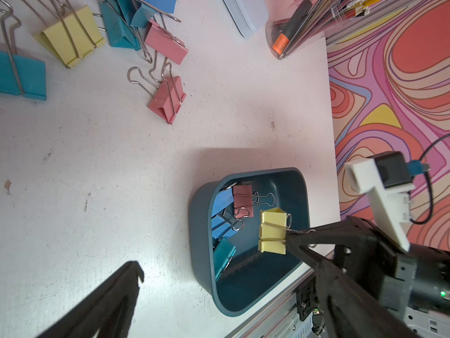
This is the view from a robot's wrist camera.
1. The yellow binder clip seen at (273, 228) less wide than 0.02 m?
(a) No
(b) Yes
a
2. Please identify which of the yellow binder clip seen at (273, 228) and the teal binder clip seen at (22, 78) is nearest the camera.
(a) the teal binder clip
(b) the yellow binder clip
a
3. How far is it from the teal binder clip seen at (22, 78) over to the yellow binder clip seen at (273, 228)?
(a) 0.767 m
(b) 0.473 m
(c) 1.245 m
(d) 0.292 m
d
